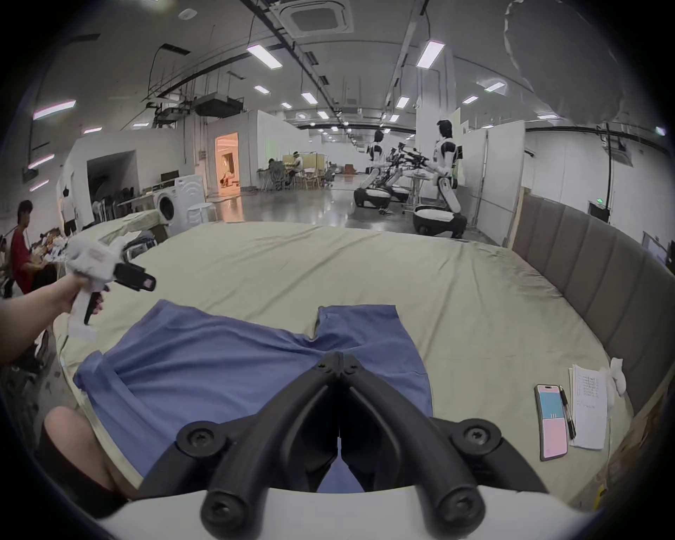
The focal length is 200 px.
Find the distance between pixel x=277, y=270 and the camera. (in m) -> approx. 0.60 meters
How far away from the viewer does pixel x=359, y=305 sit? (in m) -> approx. 0.44 meters
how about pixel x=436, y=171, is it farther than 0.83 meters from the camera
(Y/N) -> Y
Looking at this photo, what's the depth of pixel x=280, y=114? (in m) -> approx. 6.58 meters
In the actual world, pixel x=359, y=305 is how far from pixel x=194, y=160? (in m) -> approx. 8.39 meters
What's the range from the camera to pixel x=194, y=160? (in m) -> approx. 5.44 meters
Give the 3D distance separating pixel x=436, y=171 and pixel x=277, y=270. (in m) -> approx. 2.29 meters
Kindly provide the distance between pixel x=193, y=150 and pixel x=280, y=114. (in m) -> approx. 3.85 meters
